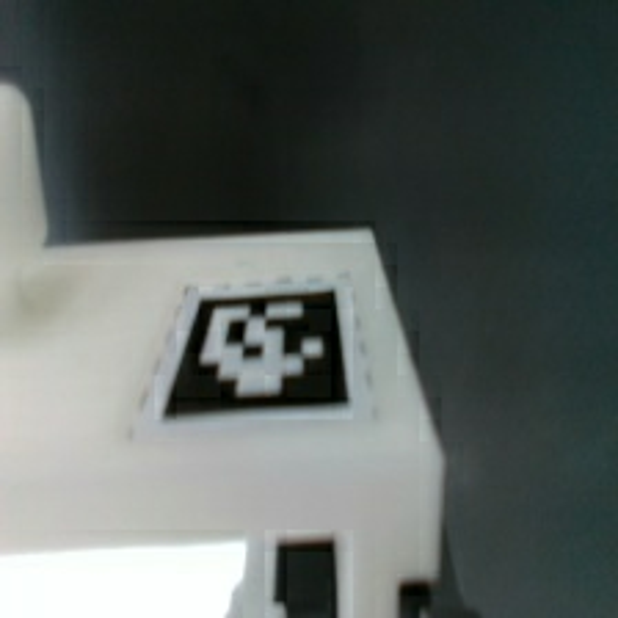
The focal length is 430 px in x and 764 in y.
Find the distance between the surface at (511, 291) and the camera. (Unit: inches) I'd say 5.6 in.
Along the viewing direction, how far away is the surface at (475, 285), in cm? Close to 14.2 cm.
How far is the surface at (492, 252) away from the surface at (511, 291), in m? About 0.011 m.
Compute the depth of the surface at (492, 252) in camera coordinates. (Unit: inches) That's 5.5 in.
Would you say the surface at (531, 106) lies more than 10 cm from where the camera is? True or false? true
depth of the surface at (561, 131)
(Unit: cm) Approximately 13.4 cm.
